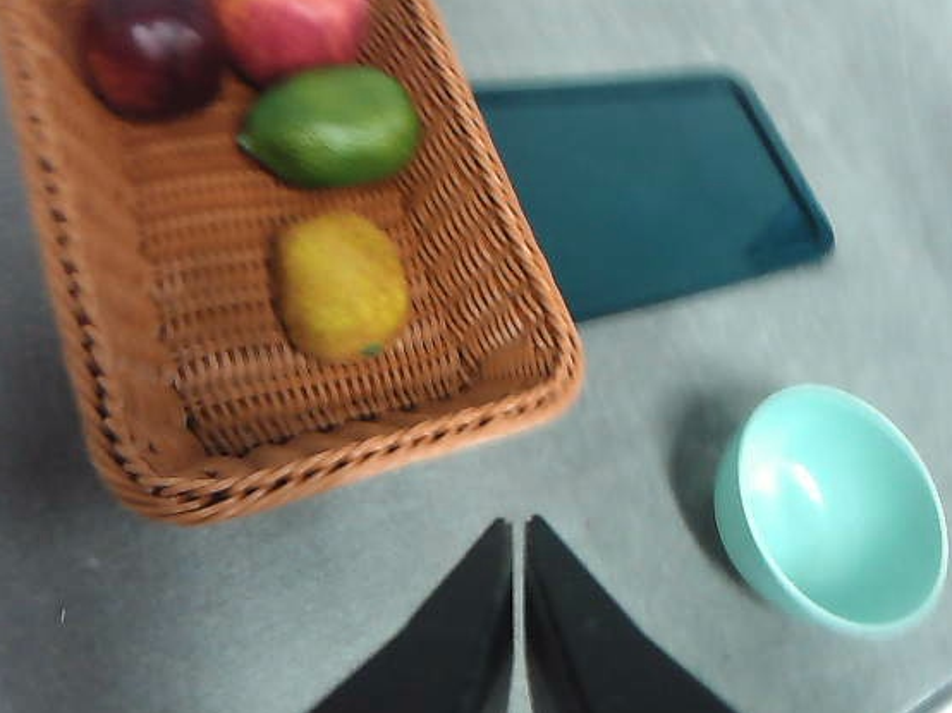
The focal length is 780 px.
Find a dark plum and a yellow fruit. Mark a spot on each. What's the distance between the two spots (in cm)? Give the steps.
Dark plum: at (150, 45), depth ≈ 33.5 cm
Yellow fruit: at (339, 284), depth ≈ 32.9 cm
Gap in the image plane ≈ 13.1 cm
Depth gap = 33.5 - 32.9 = 0.6 cm
Straight-line distance = √(gap in the image plane² + depth gap²) = √(13.1² + 0.6²) = 13.1 cm
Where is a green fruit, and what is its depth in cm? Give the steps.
Location: (330, 126)
Opposite edges: (240, 130), (419, 123)
Apparent span = √((419 - 240)² + (130 - 123)²) = 179 px
True span ≈ 8.3 cm
Distance from the camera = focal length · true span / apparent span = 780 · 8.3 / 179 = 36.2 cm
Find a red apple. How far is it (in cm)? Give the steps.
Location: (291, 7)
Opposite edges: (215, 12), (368, 12)
Apparent span = 368 - 215 = 153 px
True span ≈ 7.1 cm
Distance from the camera = focal length · true span / apparent span = 780 · 7.1 / 153 = 36.2 cm
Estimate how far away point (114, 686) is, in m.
0.29
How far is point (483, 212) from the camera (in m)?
0.37
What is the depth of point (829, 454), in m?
0.43
